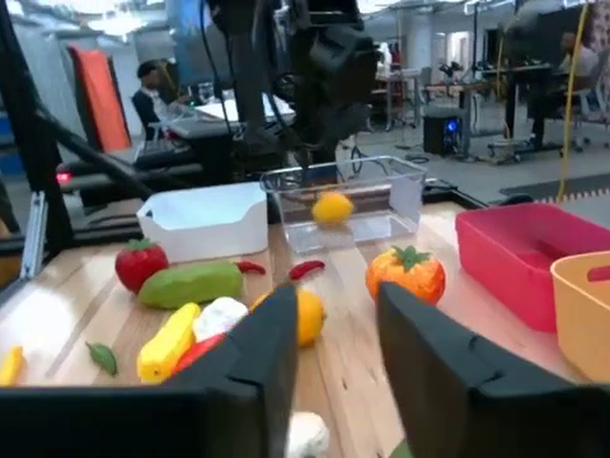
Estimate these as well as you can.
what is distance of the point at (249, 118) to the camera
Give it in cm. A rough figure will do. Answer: 69 centimetres.
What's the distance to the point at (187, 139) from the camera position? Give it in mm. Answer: 1038 millimetres.
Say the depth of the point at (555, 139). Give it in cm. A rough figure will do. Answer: 444 centimetres.
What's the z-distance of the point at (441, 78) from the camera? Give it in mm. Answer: 4613 millimetres.
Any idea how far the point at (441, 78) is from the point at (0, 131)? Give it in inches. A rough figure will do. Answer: 180 inches.
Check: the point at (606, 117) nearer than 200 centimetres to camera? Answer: No.
